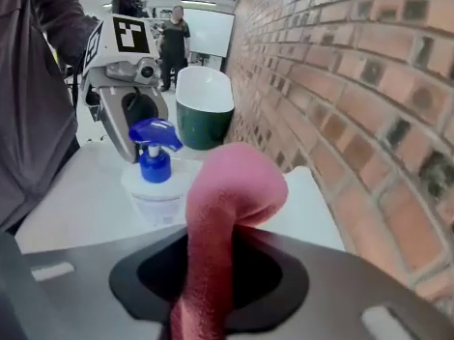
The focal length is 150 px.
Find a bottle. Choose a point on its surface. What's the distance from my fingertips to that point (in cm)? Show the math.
Where the fingertips would meet: at (201, 222), depth ≈ 10.7 cm
Bottle: at (156, 188), depth ≈ 13.4 cm
Ahead = object depth − fingertip depth = 13.4 − 10.7 = 2.7 cm
Right of the fingertips ≈ -4.4 cm
Down from the fingertips ≈ -1.9 cm
Total distance = √(ahead² + right² + down²) = √(2.7² + (-4.4)² + (-1.9)²) = 5.5 cm
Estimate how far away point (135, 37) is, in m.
0.147
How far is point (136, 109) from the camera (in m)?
0.192
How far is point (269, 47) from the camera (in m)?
0.595
